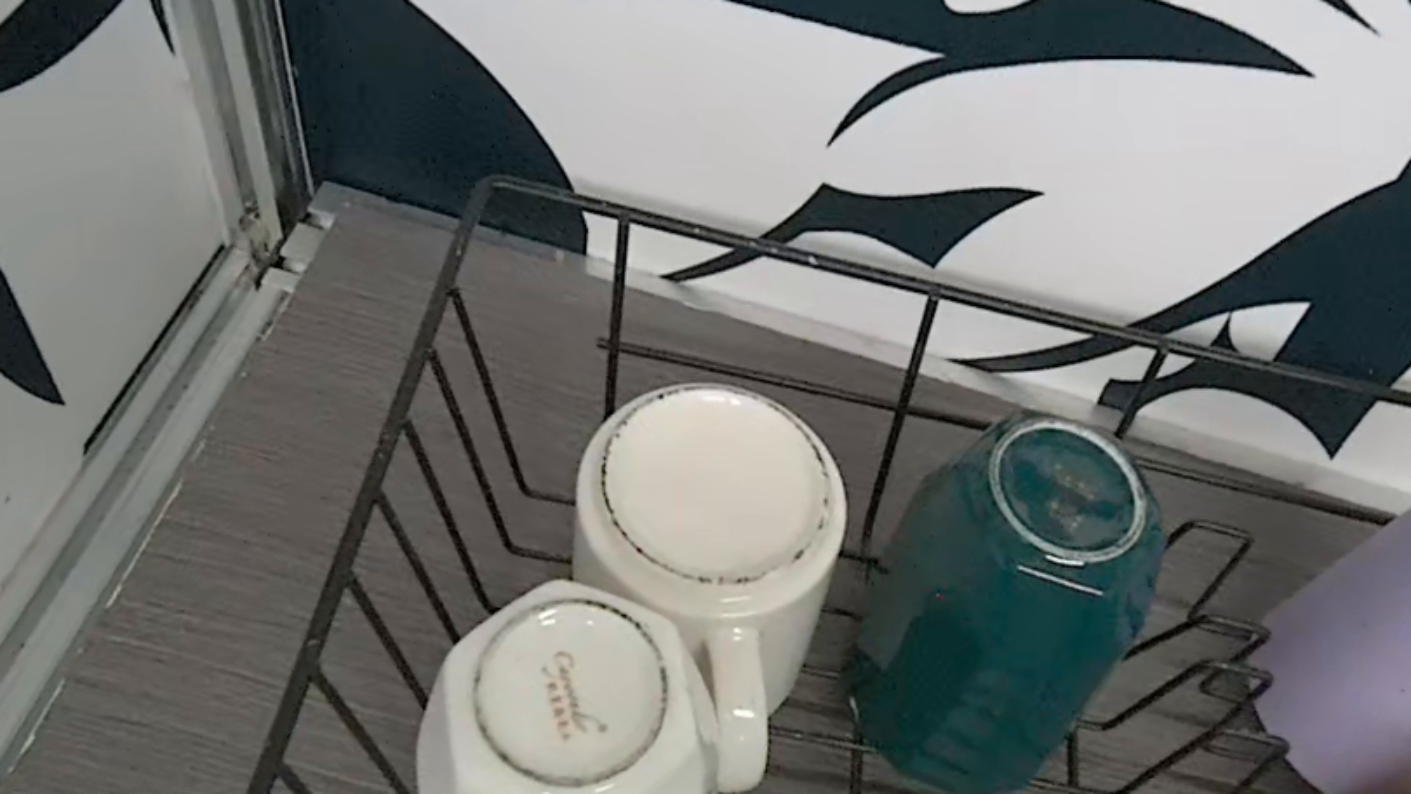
After mirroring the image horizontally, which of the two has the larger x coordinate, the teal mug seen at (1015, 573) or the white mug seen at (714, 493)?
Answer: the white mug
With x increasing toward the image's left edge, which of the white mug seen at (714, 493) or the teal mug seen at (1015, 573) has the smaller x?
Answer: the teal mug
